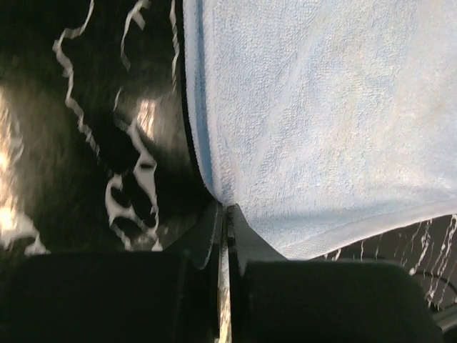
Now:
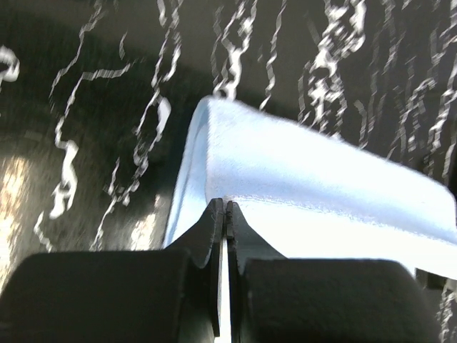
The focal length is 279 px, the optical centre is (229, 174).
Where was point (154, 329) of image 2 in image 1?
on the gripper
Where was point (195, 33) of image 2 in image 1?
out of view
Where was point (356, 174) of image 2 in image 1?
out of view
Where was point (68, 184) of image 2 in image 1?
out of view
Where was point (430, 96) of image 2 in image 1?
out of view
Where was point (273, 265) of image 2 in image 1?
on the gripper
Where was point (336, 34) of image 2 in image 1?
out of view
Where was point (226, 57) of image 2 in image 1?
out of view
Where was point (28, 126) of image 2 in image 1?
out of view
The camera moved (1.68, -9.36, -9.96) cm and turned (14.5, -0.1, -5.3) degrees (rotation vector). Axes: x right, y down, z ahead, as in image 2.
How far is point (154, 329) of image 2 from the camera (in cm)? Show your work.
Same point in image 1: it moves with the camera, so can't triangulate
Depth by eye ≈ 3.0 cm
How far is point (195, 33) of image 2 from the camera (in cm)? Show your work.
Same point in image 1: out of view, so can't triangulate
Depth by eye ≈ 22.1 cm
